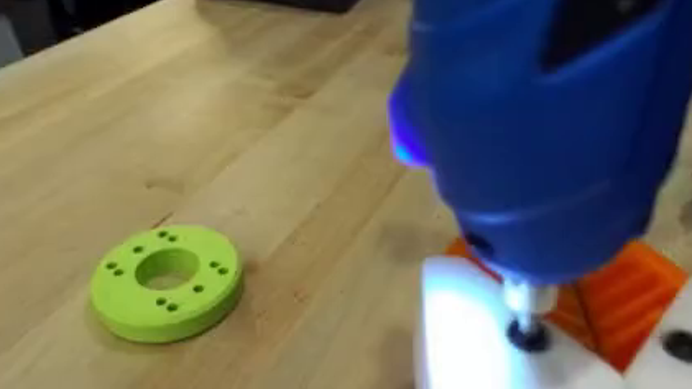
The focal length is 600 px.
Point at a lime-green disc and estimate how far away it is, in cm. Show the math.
Location: (166, 278)
Edges: (92, 283), (240, 283)
Apparent size = 240 - 92 = 148 px
True size: about 8.7 cm
Distance = focal length * true size / apparent size = 600 * 8.7 / 148 = 35.3 cm
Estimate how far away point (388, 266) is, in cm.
41.0
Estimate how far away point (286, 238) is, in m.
0.43
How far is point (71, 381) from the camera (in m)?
0.33
